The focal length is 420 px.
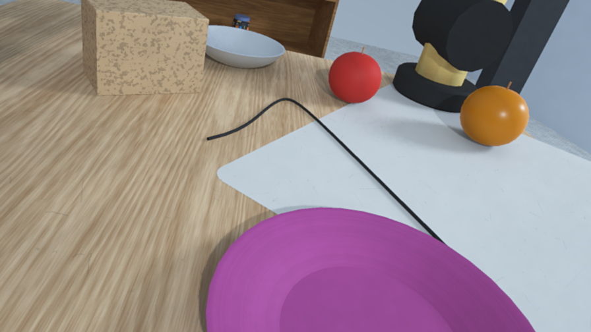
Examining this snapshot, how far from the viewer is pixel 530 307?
0.31 m

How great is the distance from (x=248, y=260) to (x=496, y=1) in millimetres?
529

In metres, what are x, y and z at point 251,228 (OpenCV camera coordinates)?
(-0.029, 0.042, 0.276)

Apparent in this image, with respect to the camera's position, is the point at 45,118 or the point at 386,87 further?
the point at 386,87

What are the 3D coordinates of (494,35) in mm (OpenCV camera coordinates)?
(289, -189, 605)

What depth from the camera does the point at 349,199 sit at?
1.230ft

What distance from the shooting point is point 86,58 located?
455 millimetres

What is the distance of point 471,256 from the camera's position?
34.4 centimetres

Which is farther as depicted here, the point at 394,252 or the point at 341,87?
the point at 341,87

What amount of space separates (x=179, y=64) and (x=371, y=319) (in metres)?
0.34

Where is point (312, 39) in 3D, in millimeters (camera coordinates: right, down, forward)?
(86, -623, 2043)

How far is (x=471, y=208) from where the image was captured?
1.350ft

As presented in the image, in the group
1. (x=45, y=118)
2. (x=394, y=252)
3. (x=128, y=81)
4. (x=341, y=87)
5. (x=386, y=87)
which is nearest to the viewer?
(x=394, y=252)

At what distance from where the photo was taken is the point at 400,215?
1.219 ft

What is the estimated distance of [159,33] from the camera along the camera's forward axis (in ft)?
1.43

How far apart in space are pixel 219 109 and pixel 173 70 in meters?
0.07

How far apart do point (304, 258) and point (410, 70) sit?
489mm

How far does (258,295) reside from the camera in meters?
0.25

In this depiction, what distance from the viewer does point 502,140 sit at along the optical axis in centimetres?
53.5

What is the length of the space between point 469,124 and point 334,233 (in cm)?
32.8

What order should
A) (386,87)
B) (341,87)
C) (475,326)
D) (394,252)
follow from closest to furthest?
(475,326) → (394,252) → (341,87) → (386,87)

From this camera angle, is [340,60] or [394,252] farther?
[340,60]

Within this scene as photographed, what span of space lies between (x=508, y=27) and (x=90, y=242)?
0.61m
